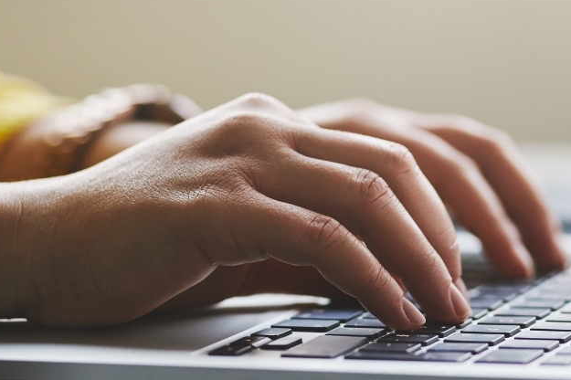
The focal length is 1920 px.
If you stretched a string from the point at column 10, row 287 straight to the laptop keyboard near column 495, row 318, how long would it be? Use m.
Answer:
About 0.153 m apart.
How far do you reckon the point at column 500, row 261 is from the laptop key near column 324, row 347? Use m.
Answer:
They're about 0.182 m apart.
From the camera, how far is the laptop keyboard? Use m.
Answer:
About 0.614 m from the camera.
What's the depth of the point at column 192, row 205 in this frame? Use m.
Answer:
0.579 m from the camera.
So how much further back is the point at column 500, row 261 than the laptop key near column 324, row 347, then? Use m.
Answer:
Looks like 0.172 m.
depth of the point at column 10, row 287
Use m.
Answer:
0.596 m.
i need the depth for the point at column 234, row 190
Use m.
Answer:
Around 0.584 m.
